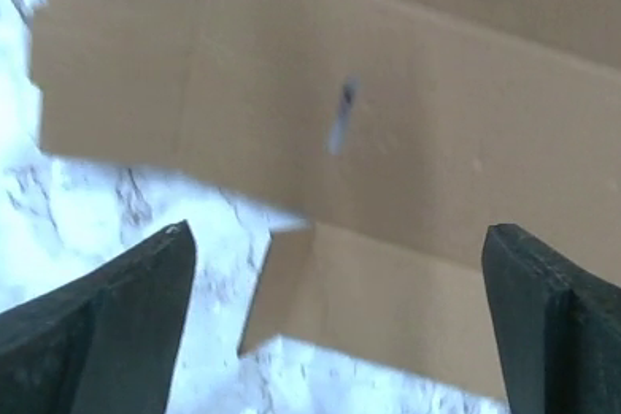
the cardboard at <520, 119> horizontal offset from tool tip ... Right by 6.3 centimetres.
the cardboard at <520, 119> range from camera ... 22.5 centimetres.
